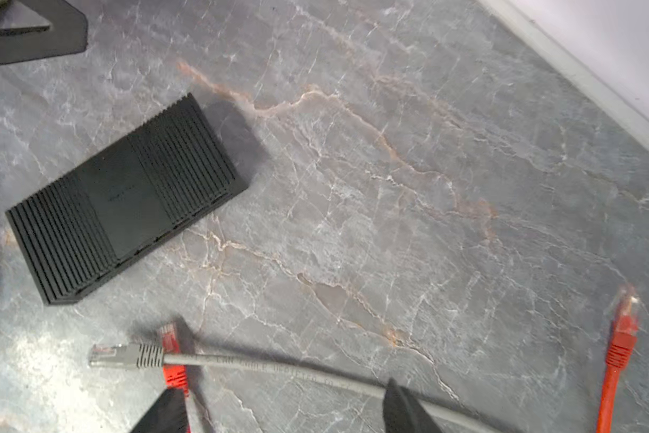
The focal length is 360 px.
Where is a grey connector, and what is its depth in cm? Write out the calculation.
Position in the image: (137, 355)
Endpoints: (88, 356), (163, 356)
Apparent size = 163 − 88 = 75 px
Real size ≈ 4.5 cm
Distance = focal length × real size / apparent size = 360 × 4.5 / 75 = 21.6 cm
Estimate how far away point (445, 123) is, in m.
0.25
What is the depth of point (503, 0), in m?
0.26
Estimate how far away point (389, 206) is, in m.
0.24
